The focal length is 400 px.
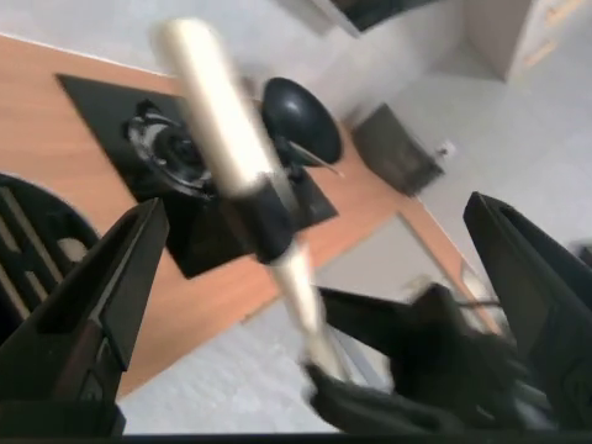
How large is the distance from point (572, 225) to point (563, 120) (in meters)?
0.448

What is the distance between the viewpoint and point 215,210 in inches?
28.18

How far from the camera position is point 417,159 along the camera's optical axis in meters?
1.566

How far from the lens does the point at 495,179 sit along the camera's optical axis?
181.7 cm

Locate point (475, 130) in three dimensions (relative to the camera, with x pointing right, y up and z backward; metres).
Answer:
(0.815, 0.418, -1.837)

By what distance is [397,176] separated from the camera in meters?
1.634

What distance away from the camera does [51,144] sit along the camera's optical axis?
0.512m

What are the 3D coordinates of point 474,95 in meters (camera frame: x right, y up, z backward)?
(0.806, 0.574, -1.830)

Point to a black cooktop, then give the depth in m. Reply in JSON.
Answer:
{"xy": [117, 111], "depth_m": 0.664}

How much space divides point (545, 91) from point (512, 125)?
18.0 centimetres

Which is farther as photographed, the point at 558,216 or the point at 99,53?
the point at 558,216

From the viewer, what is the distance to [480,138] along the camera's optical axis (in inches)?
72.13

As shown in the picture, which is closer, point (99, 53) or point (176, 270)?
point (176, 270)

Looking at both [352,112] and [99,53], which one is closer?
[99,53]

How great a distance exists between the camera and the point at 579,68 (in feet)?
5.453

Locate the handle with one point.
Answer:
(223,111)

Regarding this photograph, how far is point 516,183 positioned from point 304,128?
1176 mm

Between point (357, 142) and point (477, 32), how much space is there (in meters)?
0.635

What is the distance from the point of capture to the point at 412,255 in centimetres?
134.8
